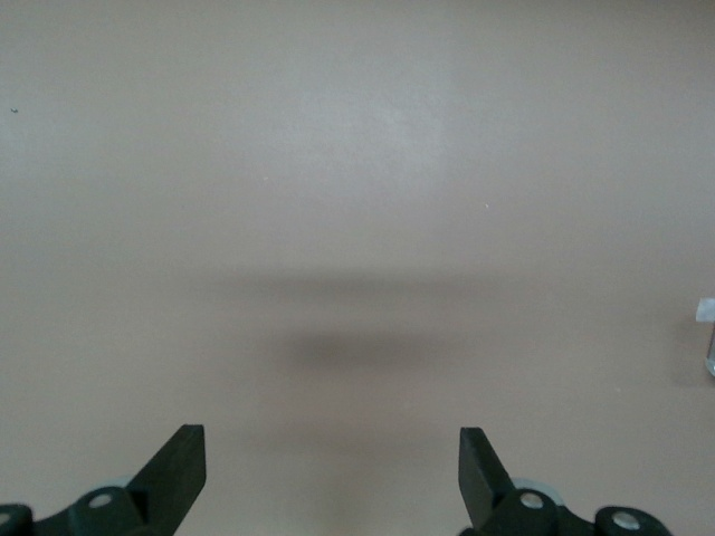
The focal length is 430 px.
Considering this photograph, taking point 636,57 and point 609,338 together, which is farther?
point 609,338

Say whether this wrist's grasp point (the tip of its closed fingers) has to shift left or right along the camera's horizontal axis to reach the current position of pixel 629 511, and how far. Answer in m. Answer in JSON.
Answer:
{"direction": "right", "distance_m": 0.072}

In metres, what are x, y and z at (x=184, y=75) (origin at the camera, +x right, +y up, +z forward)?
(-0.210, 0.236, 0.514)

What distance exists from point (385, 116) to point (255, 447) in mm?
470

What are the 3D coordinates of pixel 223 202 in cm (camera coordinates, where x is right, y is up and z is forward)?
(-17.1, 8.8, 53.9)

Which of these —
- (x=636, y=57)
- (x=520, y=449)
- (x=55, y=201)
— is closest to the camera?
(x=636, y=57)

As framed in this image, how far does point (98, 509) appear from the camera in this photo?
0.329 ft

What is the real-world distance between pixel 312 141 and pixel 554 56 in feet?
0.992

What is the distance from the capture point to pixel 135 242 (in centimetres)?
54.9

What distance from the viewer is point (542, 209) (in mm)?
535

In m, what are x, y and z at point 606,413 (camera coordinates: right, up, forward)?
(0.331, -0.191, 0.581)

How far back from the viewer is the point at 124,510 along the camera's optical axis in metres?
0.100

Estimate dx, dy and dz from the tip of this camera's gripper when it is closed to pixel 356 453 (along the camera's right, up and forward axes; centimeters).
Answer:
(0.5, -18.7, 43.1)

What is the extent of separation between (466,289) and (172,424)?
0.438m

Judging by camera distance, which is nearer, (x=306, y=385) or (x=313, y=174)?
(x=313, y=174)

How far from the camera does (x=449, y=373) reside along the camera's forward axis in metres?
0.573

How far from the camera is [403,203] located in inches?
21.11

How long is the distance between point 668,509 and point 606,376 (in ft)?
0.731

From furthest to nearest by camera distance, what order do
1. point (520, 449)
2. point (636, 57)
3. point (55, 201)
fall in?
1. point (520, 449)
2. point (55, 201)
3. point (636, 57)

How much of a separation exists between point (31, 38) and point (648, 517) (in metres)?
0.697

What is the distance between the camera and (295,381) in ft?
1.897

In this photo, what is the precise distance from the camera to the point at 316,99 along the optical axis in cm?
51.6

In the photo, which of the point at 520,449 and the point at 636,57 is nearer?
the point at 636,57

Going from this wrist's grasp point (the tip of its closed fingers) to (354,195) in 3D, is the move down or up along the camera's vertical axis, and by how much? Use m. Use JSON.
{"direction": "up", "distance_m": 0.157}

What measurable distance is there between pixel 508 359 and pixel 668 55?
0.408 meters

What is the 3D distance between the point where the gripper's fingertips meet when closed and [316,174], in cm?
41.3

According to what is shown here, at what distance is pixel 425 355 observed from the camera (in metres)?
0.569
